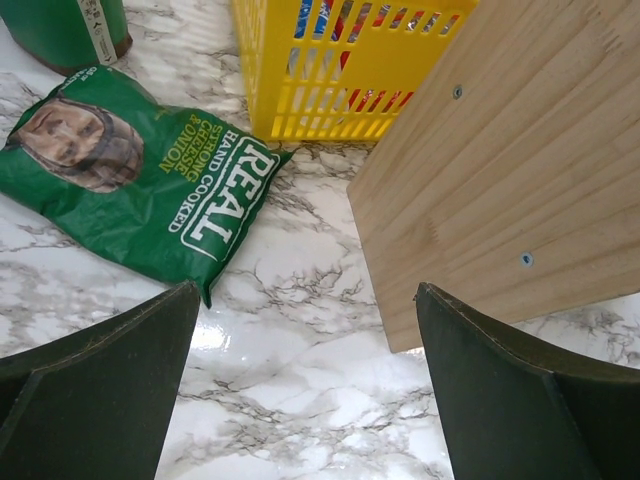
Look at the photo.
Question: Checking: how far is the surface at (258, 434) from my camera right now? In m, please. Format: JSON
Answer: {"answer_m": 0.351}

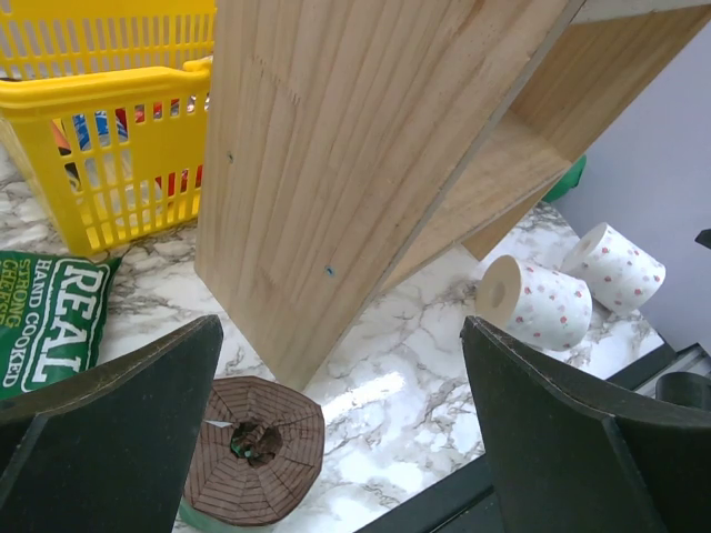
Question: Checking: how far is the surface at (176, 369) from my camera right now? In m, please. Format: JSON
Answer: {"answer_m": 0.115}

